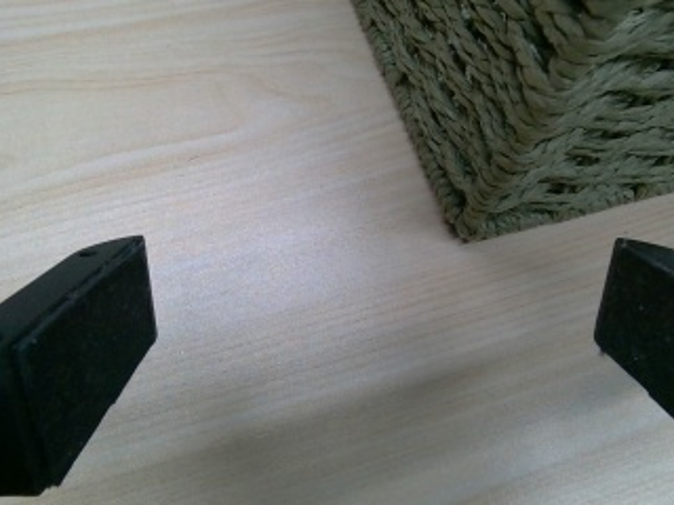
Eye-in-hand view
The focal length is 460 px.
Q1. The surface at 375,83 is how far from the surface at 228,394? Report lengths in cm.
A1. 11.9

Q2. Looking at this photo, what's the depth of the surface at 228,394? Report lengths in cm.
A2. 12.0

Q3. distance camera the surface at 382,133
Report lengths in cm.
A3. 15.8

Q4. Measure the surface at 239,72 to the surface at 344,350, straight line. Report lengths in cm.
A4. 10.8

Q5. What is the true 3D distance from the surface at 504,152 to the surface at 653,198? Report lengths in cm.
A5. 8.6

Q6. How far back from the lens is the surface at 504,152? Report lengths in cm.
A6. 10.2

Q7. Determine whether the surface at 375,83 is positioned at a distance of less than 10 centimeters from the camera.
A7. nope

